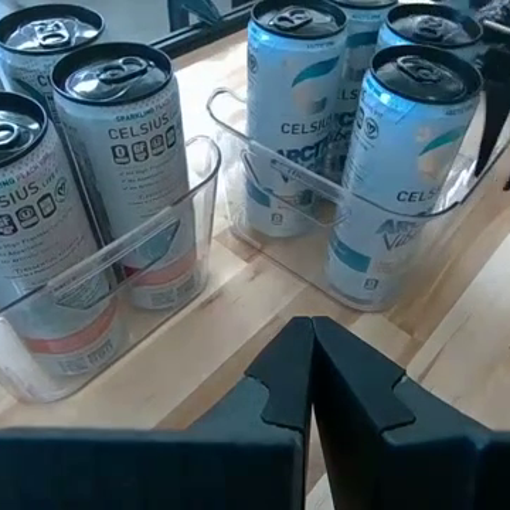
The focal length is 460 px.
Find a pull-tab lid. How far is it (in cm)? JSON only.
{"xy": [422, 72], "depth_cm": 22.5}
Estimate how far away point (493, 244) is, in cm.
37.0
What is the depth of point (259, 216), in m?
0.35
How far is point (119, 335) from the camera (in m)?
0.29
